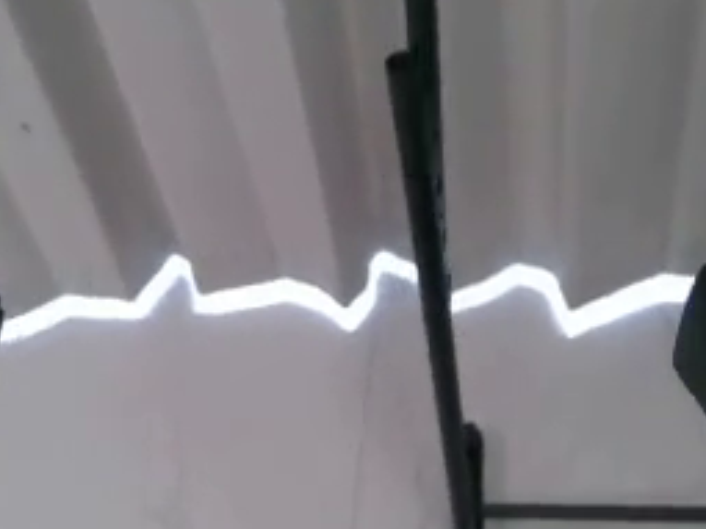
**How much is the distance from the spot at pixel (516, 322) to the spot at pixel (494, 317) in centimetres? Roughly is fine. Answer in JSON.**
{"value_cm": 3}

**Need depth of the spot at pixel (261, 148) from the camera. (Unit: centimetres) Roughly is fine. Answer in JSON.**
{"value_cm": 123}

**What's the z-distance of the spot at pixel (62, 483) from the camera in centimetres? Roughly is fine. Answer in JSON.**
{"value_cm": 125}

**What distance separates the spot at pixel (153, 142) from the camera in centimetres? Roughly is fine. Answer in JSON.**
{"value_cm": 124}

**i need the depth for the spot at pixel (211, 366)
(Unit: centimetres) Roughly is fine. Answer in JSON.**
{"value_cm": 135}

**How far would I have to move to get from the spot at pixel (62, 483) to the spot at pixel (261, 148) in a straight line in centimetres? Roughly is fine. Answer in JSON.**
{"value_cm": 56}

